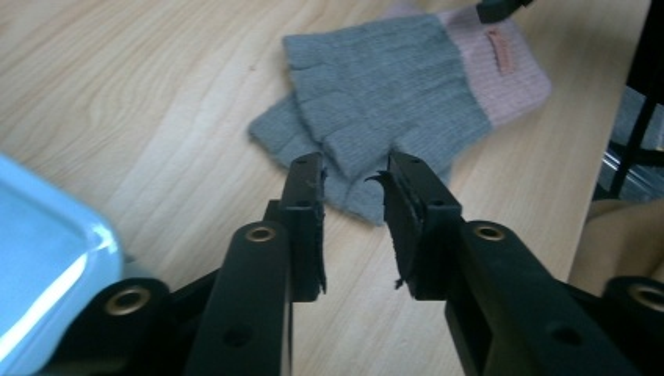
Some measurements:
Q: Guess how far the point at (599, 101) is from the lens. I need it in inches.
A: The camera is 10.6in from the point at (599, 101).
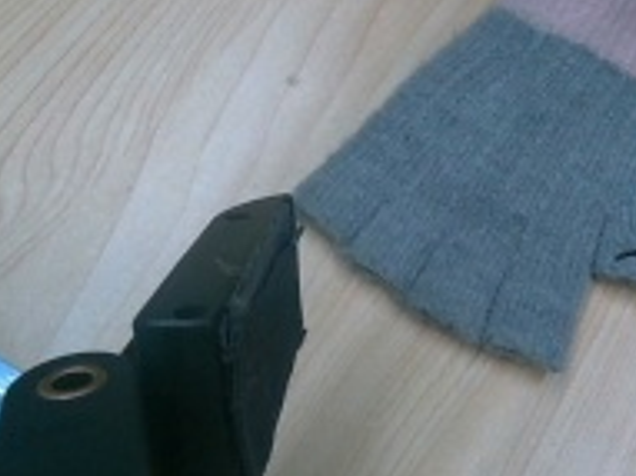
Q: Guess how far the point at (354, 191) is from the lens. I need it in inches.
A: The camera is 8.8in from the point at (354, 191).
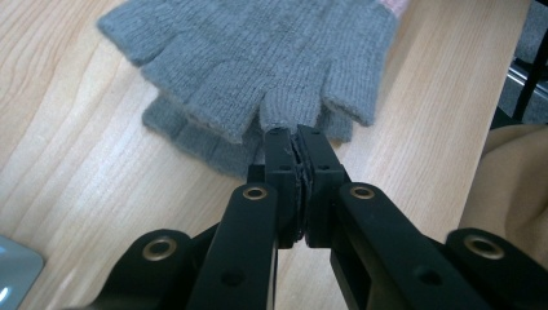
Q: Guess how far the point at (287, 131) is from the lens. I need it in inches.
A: The camera is 4.3in from the point at (287, 131).
